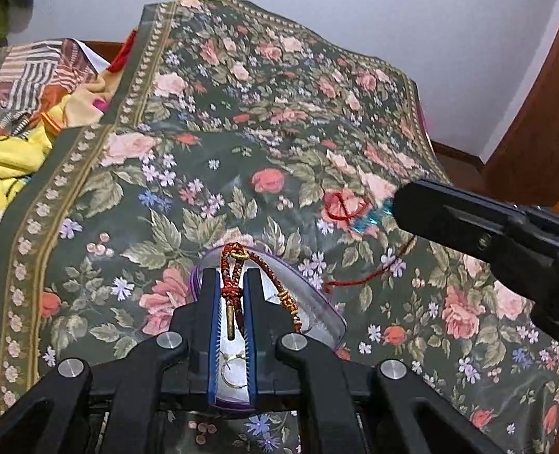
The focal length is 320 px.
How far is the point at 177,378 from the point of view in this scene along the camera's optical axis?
2.80 inches

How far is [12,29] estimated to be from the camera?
91.0cm

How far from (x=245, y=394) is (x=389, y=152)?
1.936 ft

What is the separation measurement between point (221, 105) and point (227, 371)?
43.4 cm

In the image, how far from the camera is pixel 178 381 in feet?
0.232

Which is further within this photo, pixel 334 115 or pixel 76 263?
pixel 334 115

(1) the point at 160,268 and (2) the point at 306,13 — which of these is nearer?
(1) the point at 160,268

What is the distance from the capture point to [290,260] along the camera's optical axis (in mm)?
241

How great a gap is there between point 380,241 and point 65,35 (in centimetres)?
160.1

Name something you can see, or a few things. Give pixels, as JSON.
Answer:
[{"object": "red-and-gold braided cord bracelet", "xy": [233, 264]}, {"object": "clear zip bag", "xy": [311, 306]}, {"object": "floral bedspread", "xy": [233, 124]}]

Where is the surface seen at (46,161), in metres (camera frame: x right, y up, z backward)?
(-0.213, 0.057, -0.232)

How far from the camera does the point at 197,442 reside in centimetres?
13.7

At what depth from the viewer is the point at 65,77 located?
62.8cm

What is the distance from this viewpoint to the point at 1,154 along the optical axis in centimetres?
24.4

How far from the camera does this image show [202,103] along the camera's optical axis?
0.456 metres

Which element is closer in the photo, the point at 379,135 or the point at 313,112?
the point at 313,112

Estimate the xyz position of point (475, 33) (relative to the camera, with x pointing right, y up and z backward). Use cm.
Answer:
(118.0, 104.1, -132.2)

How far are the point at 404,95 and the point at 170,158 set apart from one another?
0.729 meters
